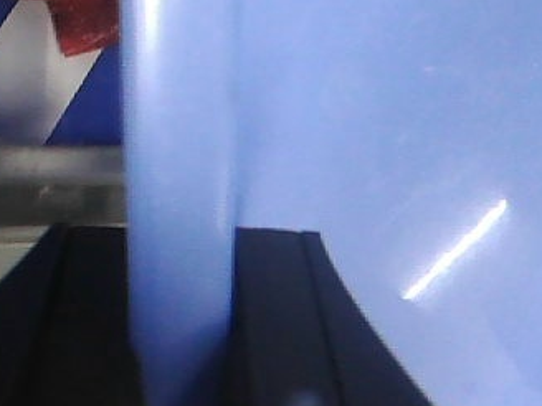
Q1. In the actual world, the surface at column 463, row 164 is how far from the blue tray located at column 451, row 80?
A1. roughly 2.0cm

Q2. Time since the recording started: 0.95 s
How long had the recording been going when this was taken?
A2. The recording had been going for 0.95 s.

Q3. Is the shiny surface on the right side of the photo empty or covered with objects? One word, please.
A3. Empty

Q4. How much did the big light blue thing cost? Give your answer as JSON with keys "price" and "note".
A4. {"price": null, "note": "The price can't be told from the photo."}

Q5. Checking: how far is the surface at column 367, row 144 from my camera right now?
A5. roughly 16.9cm

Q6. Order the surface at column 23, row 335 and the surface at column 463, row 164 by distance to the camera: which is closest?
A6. the surface at column 23, row 335

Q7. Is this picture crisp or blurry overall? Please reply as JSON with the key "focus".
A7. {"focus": "blurry"}

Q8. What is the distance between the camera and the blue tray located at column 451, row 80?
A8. roughly 17.0cm

